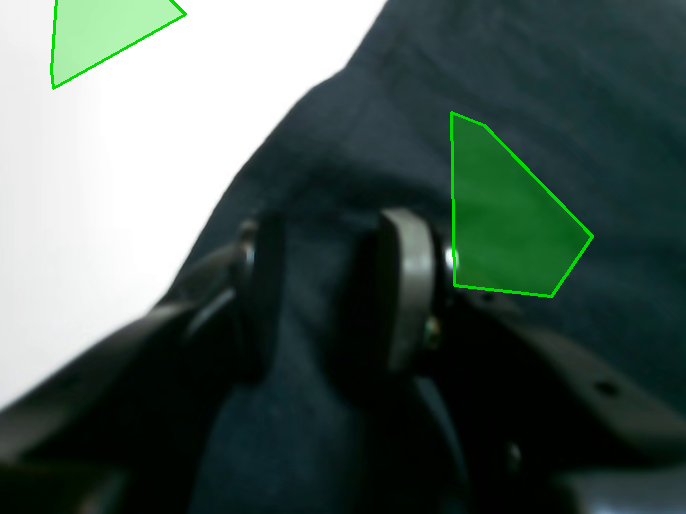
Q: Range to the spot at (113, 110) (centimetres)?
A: About 13.0 cm.
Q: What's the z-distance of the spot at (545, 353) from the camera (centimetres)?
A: About 6.7 cm.
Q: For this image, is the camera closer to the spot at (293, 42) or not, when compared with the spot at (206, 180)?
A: No.
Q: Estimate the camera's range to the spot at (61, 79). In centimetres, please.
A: About 13.1 cm.
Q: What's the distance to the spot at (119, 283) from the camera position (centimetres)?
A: About 11.4 cm.
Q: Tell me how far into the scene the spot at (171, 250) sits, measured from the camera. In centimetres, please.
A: About 11.9 cm.
